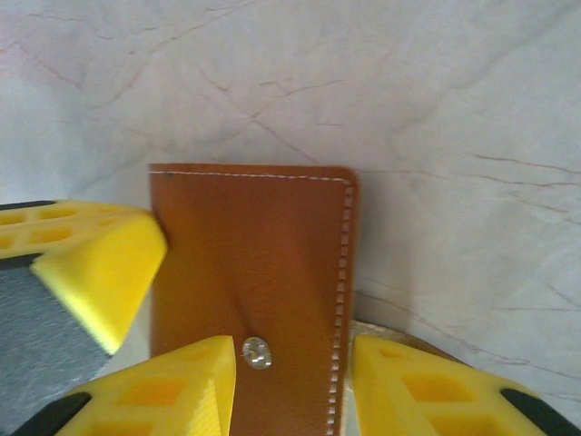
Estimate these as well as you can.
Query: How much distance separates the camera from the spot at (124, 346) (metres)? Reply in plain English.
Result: It's roughly 0.16 metres from the lens.
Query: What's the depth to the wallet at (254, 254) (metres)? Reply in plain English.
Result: 0.10 metres from the camera.
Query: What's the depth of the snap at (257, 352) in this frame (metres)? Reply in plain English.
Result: The depth is 0.10 metres.
